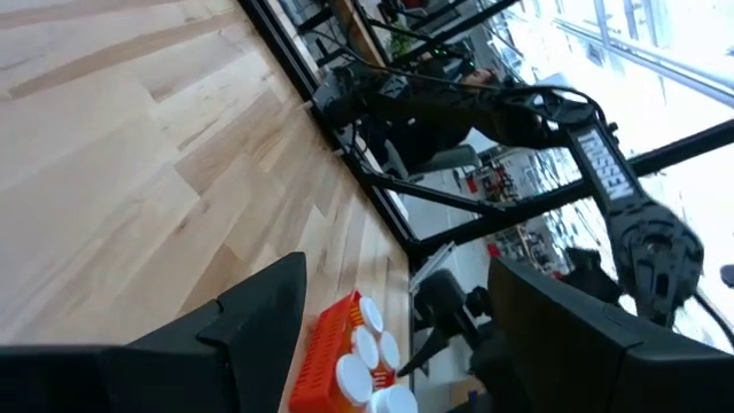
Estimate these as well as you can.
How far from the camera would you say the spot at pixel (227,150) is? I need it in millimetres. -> 429mm from the camera.
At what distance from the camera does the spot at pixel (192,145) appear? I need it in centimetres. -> 38.1cm from the camera.
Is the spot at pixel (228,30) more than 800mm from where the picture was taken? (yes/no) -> no
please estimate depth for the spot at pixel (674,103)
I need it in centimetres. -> It's 383.2cm away.
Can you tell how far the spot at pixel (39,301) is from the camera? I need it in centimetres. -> Close to 21.6cm.
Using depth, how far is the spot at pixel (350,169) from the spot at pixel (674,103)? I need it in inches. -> I'd say 180.0in.
